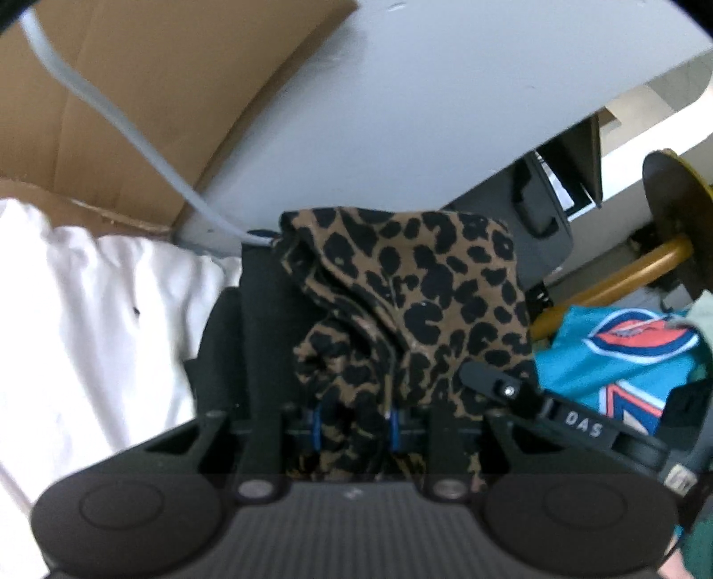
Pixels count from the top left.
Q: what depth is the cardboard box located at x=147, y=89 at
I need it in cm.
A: From where the picture was taken, the cardboard box located at x=147, y=89 is about 11.4 cm away.
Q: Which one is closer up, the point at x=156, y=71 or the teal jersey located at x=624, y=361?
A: Weighing the point at x=156, y=71 against the teal jersey located at x=624, y=361 for camera distance, the nearer is the point at x=156, y=71.
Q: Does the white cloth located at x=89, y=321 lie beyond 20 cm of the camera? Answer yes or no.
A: No.
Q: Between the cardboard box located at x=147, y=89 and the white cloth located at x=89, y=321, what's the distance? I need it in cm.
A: Straight-line distance, the cardboard box located at x=147, y=89 to the white cloth located at x=89, y=321: 12.3 cm.
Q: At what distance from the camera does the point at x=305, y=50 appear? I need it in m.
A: The depth of the point at x=305, y=50 is 0.125 m.
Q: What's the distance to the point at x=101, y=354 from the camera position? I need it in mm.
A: The camera sees the point at x=101, y=354 at a depth of 124 mm.
